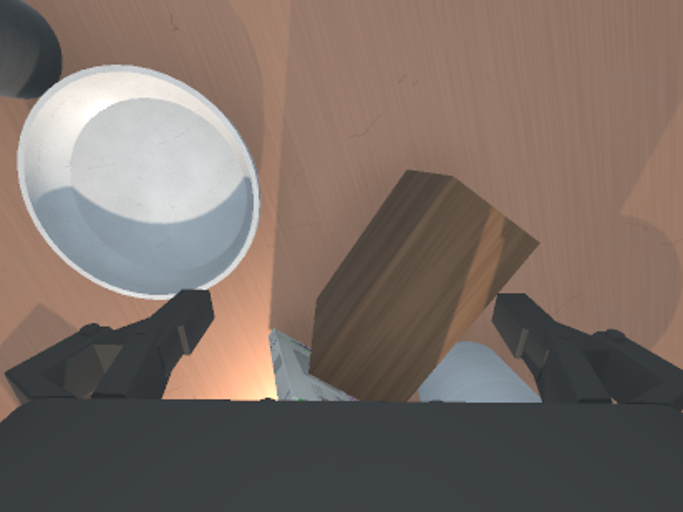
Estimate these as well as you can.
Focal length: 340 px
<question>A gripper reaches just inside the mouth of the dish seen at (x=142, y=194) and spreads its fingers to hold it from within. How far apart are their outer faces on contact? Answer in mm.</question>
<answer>107</answer>
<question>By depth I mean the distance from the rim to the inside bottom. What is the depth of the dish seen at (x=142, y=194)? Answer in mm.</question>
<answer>19</answer>
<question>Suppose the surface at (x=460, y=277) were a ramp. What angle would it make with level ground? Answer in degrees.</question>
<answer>0</answer>
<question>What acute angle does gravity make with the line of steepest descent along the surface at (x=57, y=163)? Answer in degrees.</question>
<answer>38</answer>
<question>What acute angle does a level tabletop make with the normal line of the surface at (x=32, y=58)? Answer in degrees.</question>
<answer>3</answer>
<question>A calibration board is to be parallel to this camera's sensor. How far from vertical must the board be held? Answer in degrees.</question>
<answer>74</answer>
